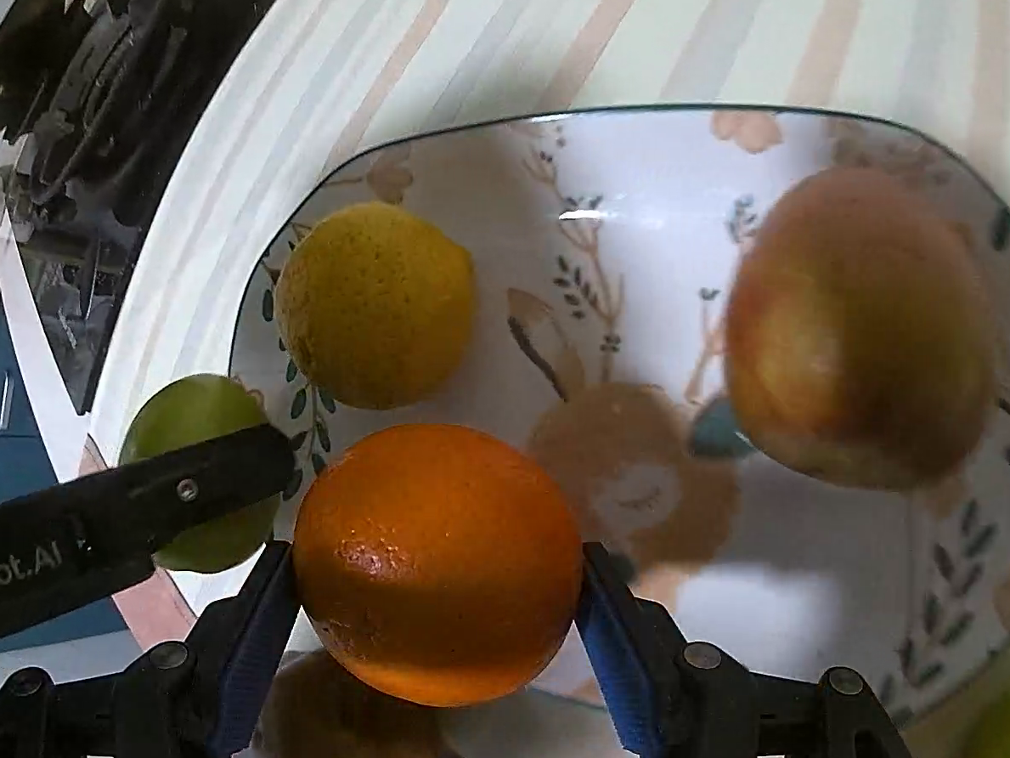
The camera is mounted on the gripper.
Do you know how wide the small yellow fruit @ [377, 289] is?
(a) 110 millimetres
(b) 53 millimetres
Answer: b
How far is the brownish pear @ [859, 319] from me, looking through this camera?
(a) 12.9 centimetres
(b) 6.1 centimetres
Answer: b
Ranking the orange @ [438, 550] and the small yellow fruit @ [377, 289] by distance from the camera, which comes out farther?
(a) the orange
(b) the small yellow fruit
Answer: b
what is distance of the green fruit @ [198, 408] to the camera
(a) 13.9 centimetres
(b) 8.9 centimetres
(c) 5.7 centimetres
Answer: a
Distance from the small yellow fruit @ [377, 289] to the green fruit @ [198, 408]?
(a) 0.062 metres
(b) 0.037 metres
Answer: a
